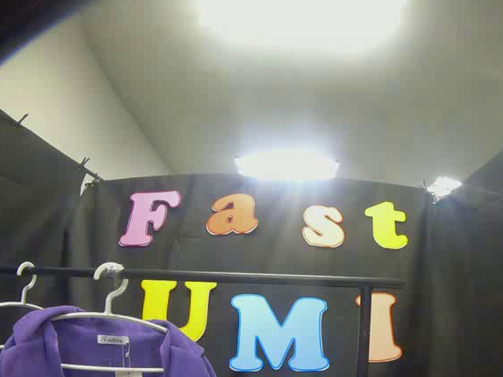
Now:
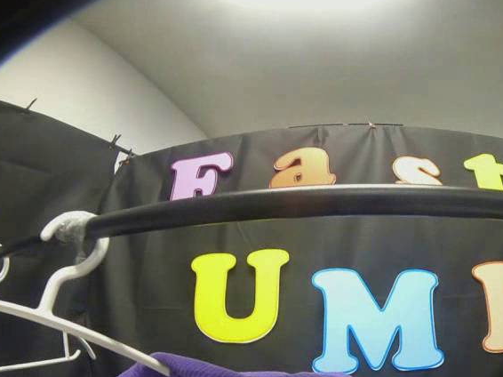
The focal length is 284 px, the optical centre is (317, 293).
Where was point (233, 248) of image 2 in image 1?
[175, 273]
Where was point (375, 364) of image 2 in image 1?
[275, 365]
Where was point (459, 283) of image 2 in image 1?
[344, 308]
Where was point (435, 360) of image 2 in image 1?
[322, 365]
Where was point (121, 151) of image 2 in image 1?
[88, 173]
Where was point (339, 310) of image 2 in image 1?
[250, 325]
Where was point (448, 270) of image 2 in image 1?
[336, 299]
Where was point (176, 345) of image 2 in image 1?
hidden
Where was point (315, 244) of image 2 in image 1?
[236, 275]
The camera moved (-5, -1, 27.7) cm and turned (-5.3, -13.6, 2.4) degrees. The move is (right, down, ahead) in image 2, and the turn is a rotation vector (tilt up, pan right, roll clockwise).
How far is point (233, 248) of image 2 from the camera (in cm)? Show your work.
In image 1: (175, 273)
Lens distortion: too large to triangulate
Depth by eye ~ 82.5 cm
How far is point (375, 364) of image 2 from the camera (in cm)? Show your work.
In image 1: (275, 365)
Lens distortion: too large to triangulate
Depth by eye ~ 67.4 cm
